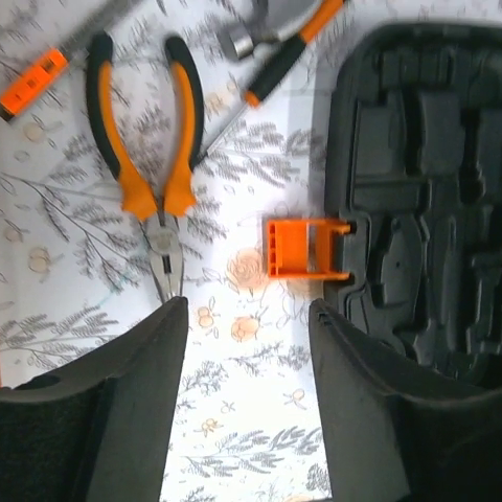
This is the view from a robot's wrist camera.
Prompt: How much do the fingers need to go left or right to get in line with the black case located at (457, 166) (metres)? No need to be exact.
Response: Around 0.13 metres right.

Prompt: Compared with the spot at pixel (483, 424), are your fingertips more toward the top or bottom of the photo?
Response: The fingertips are closer to the top edge than the spot at pixel (483, 424).

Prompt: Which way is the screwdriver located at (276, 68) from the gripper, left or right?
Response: Right, I think.

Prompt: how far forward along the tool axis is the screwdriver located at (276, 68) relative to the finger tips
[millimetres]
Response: Around 143 millimetres to go.

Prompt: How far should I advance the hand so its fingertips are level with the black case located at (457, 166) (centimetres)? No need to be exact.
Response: Close to 12 centimetres.

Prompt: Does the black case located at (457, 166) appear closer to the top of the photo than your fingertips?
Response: Yes.

